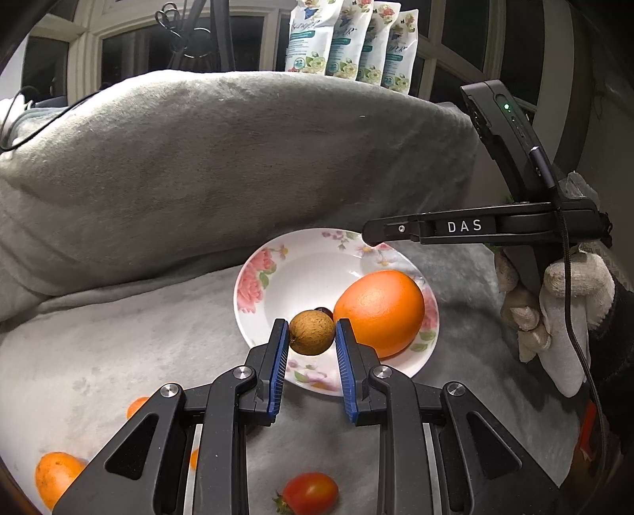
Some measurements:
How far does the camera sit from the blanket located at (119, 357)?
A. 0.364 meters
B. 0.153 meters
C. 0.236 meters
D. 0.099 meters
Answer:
B.
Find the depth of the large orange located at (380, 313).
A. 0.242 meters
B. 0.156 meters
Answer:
B.
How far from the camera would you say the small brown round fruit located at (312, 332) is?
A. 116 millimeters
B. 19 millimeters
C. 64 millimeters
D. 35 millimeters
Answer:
A.
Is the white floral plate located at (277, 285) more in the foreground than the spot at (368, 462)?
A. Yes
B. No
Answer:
B.
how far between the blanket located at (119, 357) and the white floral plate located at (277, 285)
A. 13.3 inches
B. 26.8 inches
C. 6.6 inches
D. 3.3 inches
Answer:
C.
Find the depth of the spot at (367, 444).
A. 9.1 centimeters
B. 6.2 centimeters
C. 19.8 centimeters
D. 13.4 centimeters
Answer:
D.
